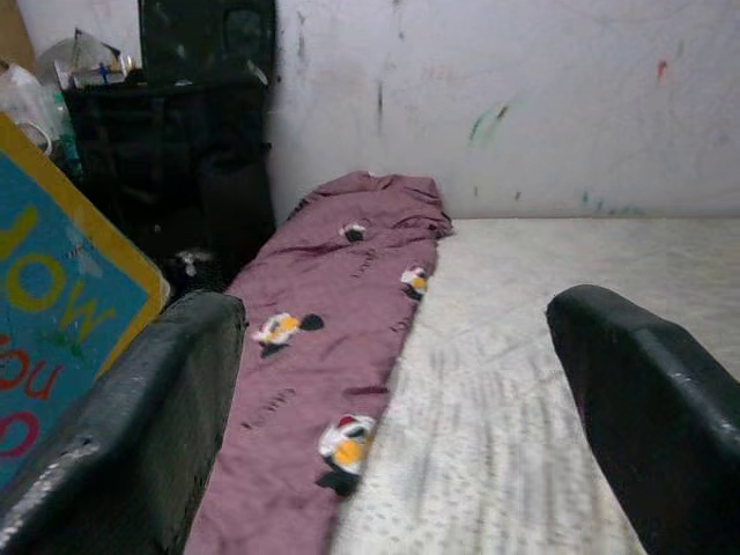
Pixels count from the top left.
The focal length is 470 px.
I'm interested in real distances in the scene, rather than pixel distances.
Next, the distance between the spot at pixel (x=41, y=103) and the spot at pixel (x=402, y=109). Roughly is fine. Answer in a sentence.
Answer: It's about 1.04 m.
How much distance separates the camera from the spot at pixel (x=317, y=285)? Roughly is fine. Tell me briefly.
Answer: Close to 1.04 m.
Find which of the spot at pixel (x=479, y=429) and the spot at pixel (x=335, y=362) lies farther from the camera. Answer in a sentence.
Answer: The spot at pixel (x=335, y=362) is further.
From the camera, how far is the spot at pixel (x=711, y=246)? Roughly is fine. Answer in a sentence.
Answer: I'd say 1.09 m.
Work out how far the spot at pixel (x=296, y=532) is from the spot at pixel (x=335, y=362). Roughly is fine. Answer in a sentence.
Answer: I'd say 0.31 m.
